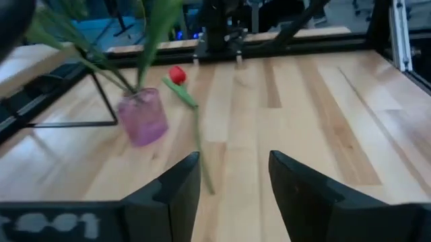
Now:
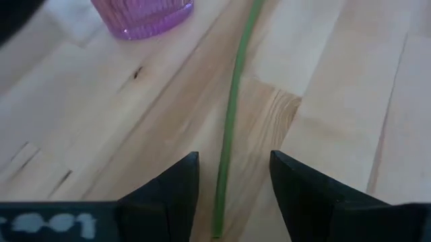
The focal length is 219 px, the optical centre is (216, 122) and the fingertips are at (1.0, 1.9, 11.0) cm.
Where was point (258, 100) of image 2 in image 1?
[209, 149]
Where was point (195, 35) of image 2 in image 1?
[173, 135]
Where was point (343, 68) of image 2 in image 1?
[238, 127]
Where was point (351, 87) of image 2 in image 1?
[243, 132]
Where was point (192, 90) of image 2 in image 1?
[181, 154]
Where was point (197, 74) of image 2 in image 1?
[180, 148]
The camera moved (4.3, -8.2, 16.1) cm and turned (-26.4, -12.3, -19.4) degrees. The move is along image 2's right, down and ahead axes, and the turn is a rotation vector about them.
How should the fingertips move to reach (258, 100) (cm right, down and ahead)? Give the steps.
In image 1: (209, 149)
Lens distortion: small
With the camera's turn undone = (209, 149) rotated by (26.4, 12.3, 19.4) degrees = (266, 51)
Parallax in y = 51 − 100 = -49 px
Pixels from centre = 51 − 122 = -71 px
Depth = (focal length × move down − pixels from centre × move ahead) ÷ parallax = (219 × (-8.2) − (-71) × 16.1) ÷ (-49) = (-1795.8 − (-1143.1)) ÷ (-49) = -652.7 ÷ (-49) = 13.3 cm
Right of the camera = (x − centre x) × depth ÷ focal length = (258 − 216) × 13.3 ÷ 219 = 2.6 cm
Down from the camera = (y − centre y) × depth ÷ focal length = (100 − 122) × 13.3 ÷ 219 = -1.3 cm
Offset = (right, down, depth) − fingertips = (2.6, -1.3, 13.3) − (1.0, 1.9, 11.0) = (1.6, -3.2, 2.3) cm
Between the fingers? no
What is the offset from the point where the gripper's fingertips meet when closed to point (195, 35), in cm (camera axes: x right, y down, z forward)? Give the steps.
In image 1: (173, 135)
Lens distortion: small
With the camera's turn undone = (173, 135) rotated by (26.4, 12.3, 19.4) degrees = (235, 23)
Parallax in x = 235 − 195 = 40 px
Pixels from centre = 235 − 216 = 19 px
Depth = (focal length × move right − pixels from centre × move ahead) ÷ parallax = (219 × 4.3 − 19 × 16.1) ÷ 40 = (941.7 − 305.9) ÷ 40 = 635.8 ÷ 40 = 15.9 cm
Right of the camera = (x − centre x) × depth ÷ focal length = (195 − 216) × 15.9 ÷ 219 = -1.5 cm
Down from the camera = (y − centre y) × depth ÷ focal length = (35 − 122) × 15.9 ÷ 219 = -6.3 cm
Offset = (right, down, depth) − fingertips = (-1.5, -6.3, 15.9) − (1.0, 1.9, 11.0) = (-2.5, -8.2, 4.9) cm
Between the fingers? no
